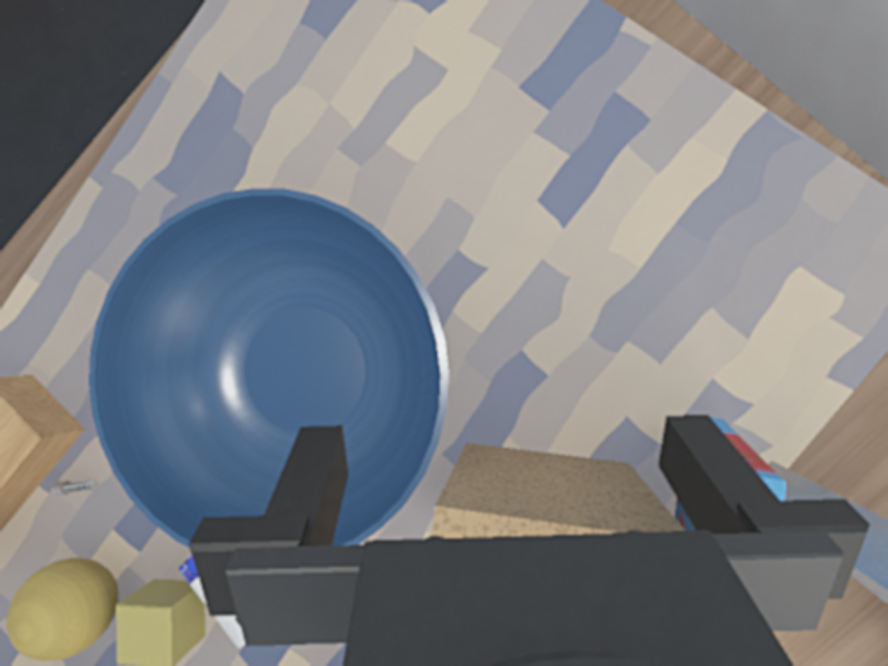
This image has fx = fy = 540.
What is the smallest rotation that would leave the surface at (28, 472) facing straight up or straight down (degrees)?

90

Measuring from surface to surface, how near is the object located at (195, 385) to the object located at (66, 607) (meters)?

0.070

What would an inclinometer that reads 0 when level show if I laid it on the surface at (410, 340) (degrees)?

44

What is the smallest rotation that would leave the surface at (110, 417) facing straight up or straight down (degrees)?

78

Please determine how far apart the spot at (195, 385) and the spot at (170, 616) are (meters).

0.113

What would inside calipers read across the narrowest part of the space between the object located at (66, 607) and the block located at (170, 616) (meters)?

0.010

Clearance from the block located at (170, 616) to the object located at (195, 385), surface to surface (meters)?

0.050

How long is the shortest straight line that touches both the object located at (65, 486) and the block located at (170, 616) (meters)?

0.059

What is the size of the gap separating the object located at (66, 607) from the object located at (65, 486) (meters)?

0.034

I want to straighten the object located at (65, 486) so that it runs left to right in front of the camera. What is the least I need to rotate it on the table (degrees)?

7

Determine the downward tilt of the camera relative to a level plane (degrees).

82

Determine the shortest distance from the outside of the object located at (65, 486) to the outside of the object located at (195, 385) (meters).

0.066

